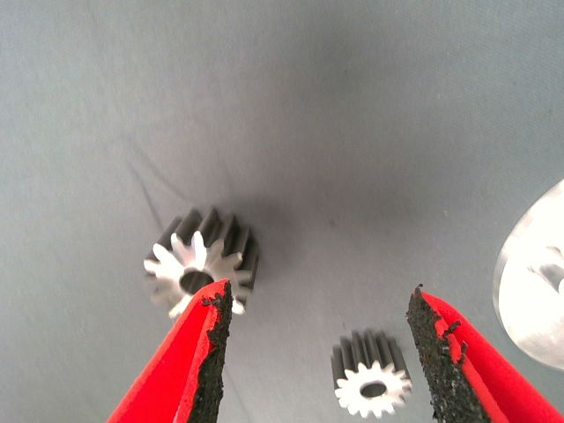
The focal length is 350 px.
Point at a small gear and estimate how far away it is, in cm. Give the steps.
Position in the image: (371, 376)
Edge pixels: (334, 385), (405, 363)
Apparent span = sqrt((405 - 334)^2 + (385 - 363)^2) = 74 px
Real span: about 4.4 cm
Depth = focal length * real span / apparent span = 350 * 4.4 / 74 = 20.8 cm
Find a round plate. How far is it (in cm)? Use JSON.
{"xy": [530, 268], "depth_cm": 18.5}
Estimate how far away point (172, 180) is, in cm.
17.2
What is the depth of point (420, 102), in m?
0.15
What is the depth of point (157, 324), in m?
0.21
